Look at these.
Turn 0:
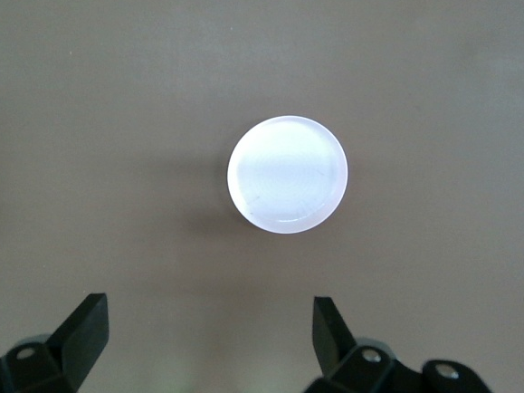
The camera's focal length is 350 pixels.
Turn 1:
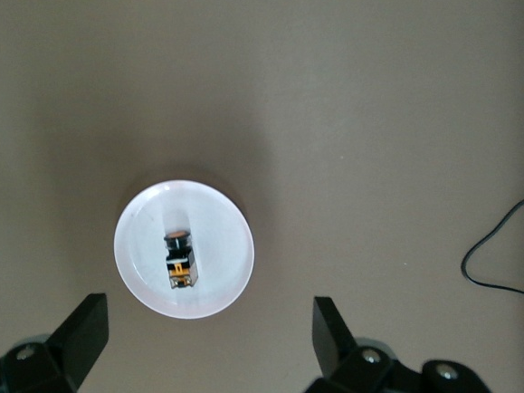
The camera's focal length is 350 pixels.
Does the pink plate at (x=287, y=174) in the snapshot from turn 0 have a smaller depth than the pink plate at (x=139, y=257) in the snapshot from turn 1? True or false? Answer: false
